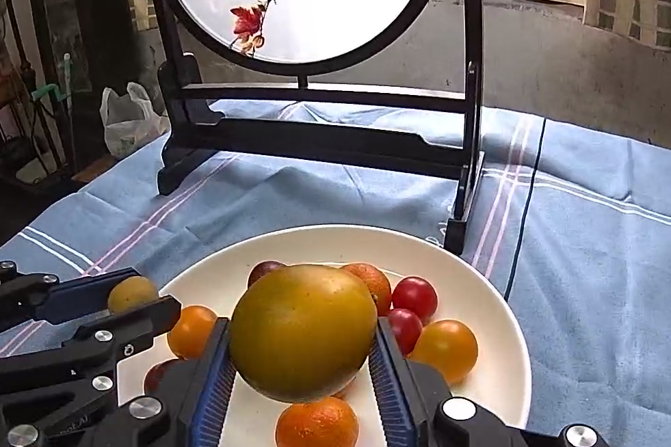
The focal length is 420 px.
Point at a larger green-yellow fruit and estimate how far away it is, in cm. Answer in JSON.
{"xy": [303, 337], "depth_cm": 9.5}
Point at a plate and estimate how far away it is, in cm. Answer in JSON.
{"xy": [500, 373], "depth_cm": 21.4}
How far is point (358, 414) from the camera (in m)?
0.23
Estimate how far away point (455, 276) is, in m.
0.28
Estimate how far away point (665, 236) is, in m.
0.30
